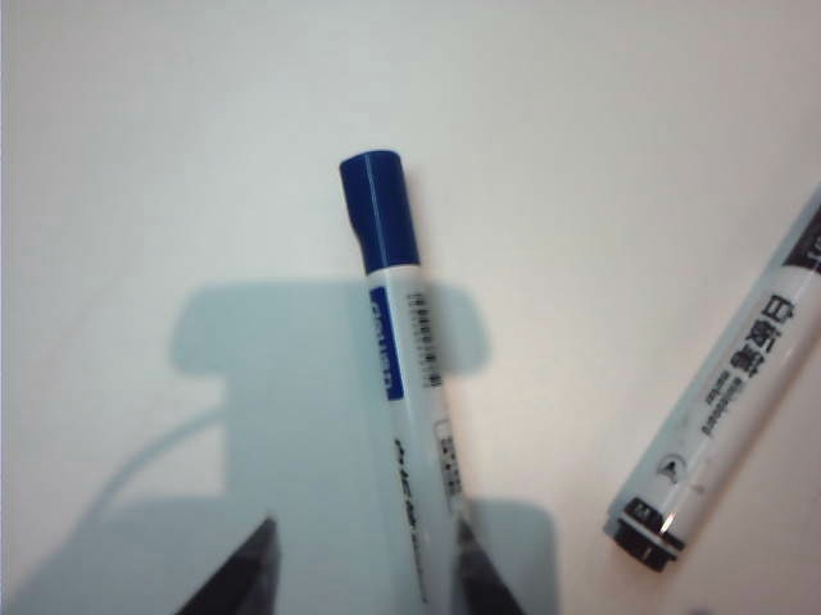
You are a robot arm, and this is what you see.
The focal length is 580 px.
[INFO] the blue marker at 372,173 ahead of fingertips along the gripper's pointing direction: 8.2 cm
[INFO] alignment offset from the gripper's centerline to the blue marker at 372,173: left 0.4 cm, up 3.7 cm
